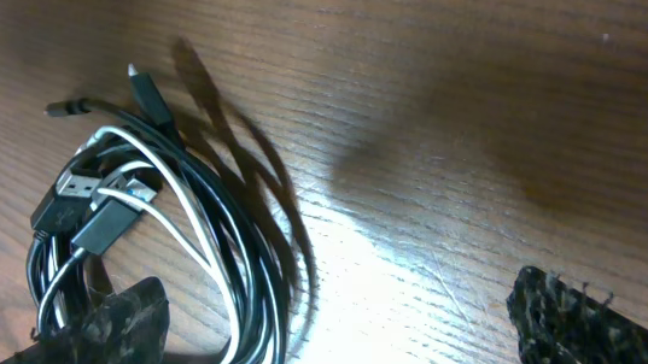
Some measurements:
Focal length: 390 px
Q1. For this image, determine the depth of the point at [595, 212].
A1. 11.4 centimeters

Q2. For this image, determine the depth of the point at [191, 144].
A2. 16.2 centimeters

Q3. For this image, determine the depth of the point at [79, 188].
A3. 15.7 centimeters

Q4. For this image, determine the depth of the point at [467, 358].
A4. 13.3 centimeters

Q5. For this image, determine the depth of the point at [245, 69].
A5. 14.9 centimeters

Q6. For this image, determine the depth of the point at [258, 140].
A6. 15.1 centimeters

